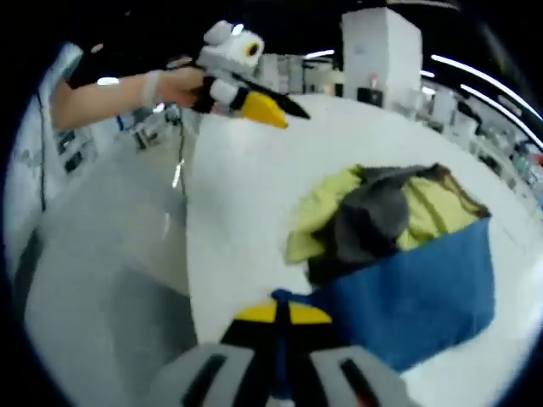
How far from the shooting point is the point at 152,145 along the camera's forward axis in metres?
3.70

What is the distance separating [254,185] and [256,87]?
158 millimetres

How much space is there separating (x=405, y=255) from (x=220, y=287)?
174mm

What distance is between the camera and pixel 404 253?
0.13 meters

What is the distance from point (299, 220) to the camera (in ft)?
0.60

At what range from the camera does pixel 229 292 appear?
15.3cm

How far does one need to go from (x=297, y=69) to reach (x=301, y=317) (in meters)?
6.61

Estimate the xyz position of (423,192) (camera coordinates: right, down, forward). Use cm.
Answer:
(23.4, -4.4, 21.5)

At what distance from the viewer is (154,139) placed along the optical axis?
3828mm

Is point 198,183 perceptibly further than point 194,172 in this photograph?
No

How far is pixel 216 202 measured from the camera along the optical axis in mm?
251

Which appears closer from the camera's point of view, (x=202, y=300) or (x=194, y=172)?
(x=202, y=300)

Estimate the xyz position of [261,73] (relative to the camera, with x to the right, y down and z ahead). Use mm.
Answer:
(-568, -4772, 4298)

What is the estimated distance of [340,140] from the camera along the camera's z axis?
15.64 inches

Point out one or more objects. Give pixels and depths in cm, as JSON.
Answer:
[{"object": "blue fabric", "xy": [416, 297], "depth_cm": 10.5}]

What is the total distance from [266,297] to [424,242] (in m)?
0.18

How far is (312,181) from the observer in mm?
266

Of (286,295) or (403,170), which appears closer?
(286,295)
